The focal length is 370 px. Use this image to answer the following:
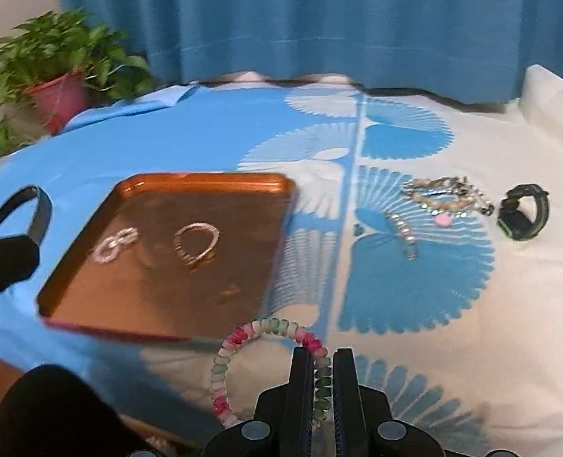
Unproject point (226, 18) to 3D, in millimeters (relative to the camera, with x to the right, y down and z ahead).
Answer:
(-138, -494, 758)

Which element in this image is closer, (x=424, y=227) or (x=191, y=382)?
(x=191, y=382)

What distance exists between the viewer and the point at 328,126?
0.61 m

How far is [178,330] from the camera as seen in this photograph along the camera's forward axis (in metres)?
0.30

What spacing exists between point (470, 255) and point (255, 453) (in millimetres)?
337

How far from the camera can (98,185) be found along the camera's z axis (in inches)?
20.85

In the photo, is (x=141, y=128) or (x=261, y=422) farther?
(x=141, y=128)

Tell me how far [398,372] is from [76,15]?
0.87 metres

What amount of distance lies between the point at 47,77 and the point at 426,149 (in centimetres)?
80.9

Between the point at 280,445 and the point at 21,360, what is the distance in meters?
0.53

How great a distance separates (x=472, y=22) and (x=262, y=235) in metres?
0.56

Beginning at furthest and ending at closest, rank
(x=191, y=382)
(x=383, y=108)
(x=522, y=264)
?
(x=383, y=108) → (x=522, y=264) → (x=191, y=382)

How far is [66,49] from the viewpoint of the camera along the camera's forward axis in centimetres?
64.8

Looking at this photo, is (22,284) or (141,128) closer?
(22,284)

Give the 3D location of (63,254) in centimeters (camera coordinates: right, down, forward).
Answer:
(-25.5, 2.4, 37.4)

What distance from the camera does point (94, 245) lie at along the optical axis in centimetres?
40.8

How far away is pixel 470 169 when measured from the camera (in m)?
0.48

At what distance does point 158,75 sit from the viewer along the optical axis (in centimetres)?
82.8

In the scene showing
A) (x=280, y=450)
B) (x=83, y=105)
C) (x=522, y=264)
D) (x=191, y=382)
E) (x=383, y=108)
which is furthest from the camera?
(x=83, y=105)

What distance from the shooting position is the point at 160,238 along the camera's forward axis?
0.41 metres

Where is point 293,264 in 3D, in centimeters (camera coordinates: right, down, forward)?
(1.2, 3.5, 35.1)

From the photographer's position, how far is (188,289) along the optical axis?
340 mm

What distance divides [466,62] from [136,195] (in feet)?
2.04
